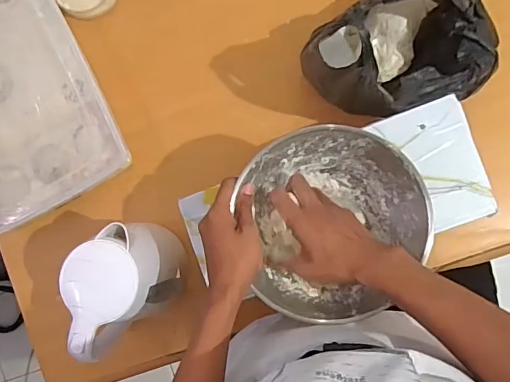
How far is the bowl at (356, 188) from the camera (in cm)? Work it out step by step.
Opposite edges: (229, 209), (431, 209)
Actual span ≈ 24.2 cm
Span in pixels = 431 - 229 = 202 px
Focal length ≈ 460 px
Distance from the camera = focal length · actual span / span in pixels = 460 · 24.2 / 202 = 55.1 cm
